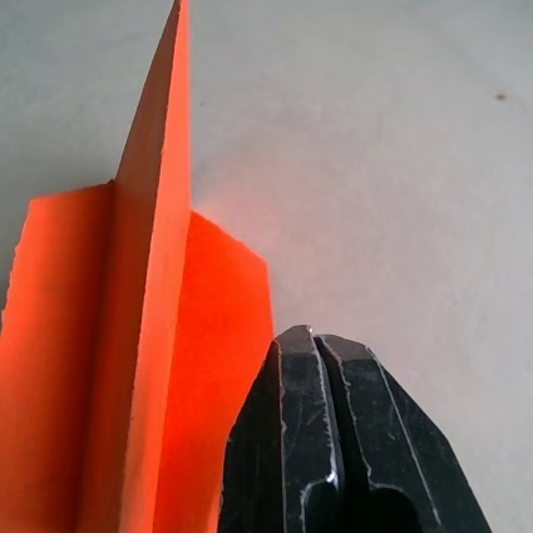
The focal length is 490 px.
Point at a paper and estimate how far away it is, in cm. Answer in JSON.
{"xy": [136, 336], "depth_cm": 9.3}
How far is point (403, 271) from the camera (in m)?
0.149
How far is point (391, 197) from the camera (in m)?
0.162
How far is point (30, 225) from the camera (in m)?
0.133
